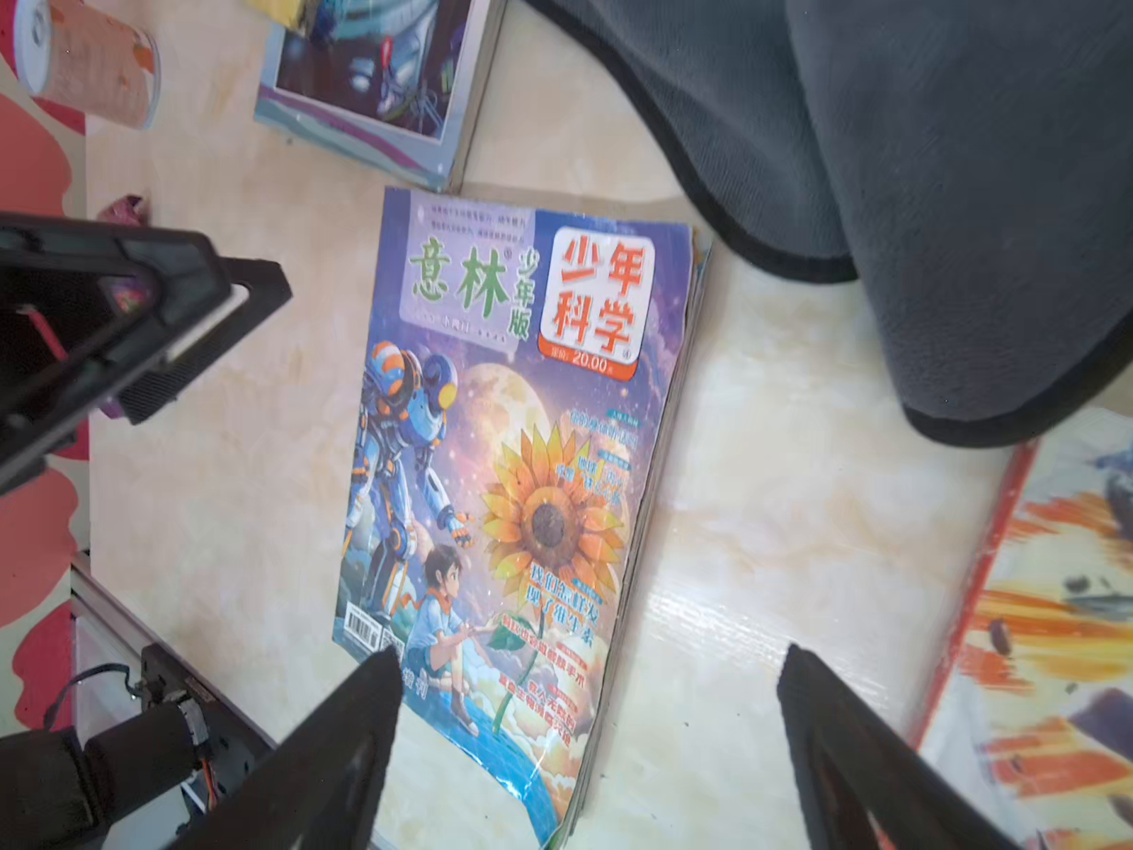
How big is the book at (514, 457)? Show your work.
Physical span ≈ 26.1 cm
Edges: (473, 758), (548, 211)
Span in pixels = √((548 − 473)² + (758 − 211)²) = 552 px
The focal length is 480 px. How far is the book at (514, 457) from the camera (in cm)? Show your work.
Depth = focal length × physical span / span in pixels = 480 × 26.1 / 552 = 22.7 cm
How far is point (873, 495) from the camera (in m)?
0.166
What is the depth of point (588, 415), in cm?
20.5
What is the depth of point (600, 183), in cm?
21.0
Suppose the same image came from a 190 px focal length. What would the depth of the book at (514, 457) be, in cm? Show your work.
Depth = focal length × physical span / span in pixels = 190 × 26.1 / 552 = 9.0 cm
